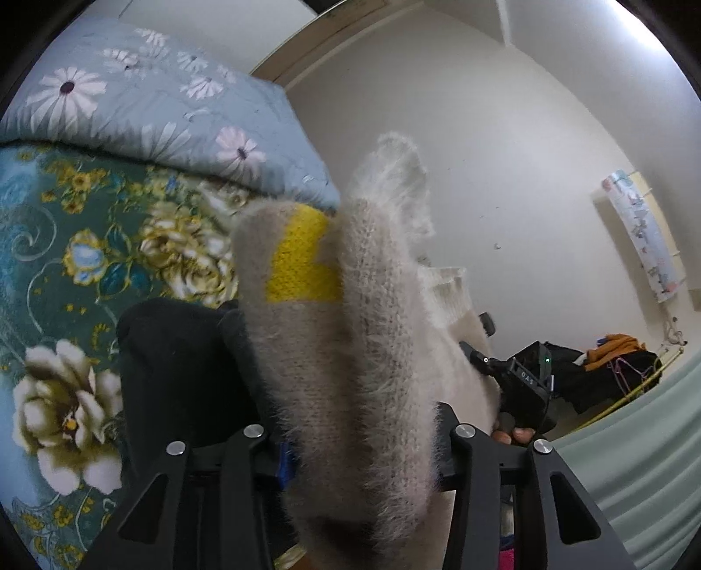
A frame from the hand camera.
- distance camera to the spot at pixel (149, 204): 33 cm.
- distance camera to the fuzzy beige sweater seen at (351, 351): 8 cm.
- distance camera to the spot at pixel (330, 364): 8 cm.
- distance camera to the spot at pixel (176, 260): 35 cm.
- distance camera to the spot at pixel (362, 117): 206 cm.
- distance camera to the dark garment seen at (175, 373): 15 cm.
